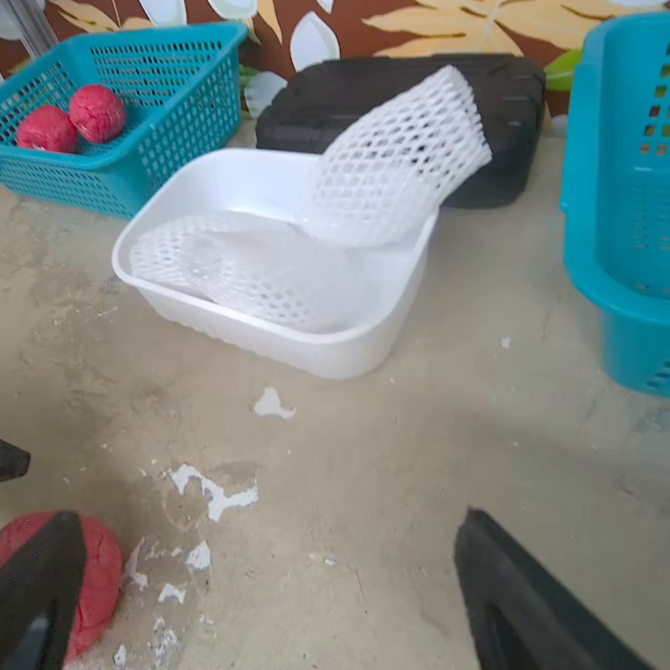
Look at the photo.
(1) What's the left-right and up-down distance between where the gripper is pointing and the black case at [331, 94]? Give it in mm. Reply in plain English.
Solution: In the plane perpendicular to the gripper's axis, the tool must move to align with the black case by 59 mm to the right and 36 mm up.
(2) Sideways distance, fingertips to the white plastic tray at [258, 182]? Give it in mm. Reply in plain English.
Solution: To be in line with the white plastic tray, the fingertips should slide 11 mm to the left.
(3) how far is the white plastic tray in front of gripper along the direction its pointing
Give it in mm. Reply in plain English.
Solution: Moving straight along its axis, the tool tip reaches the level of the white plastic tray after 363 mm.
(4) Along the viewing direction, how far away is the black case? Give it in mm. Reply in plain English.
Solution: The depth of the black case is 446 mm.
